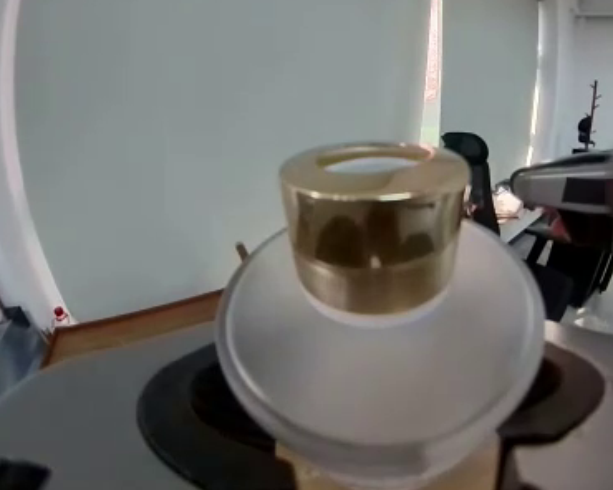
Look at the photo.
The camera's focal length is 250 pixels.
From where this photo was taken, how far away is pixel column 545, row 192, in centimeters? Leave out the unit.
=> 12.7
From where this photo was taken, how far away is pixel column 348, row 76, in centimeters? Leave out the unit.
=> 92.0
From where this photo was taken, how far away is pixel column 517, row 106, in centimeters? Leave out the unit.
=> 148.8
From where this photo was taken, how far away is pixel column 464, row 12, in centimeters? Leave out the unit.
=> 91.2
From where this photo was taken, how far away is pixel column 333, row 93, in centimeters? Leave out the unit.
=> 93.4
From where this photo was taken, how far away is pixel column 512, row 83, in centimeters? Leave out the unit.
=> 134.5
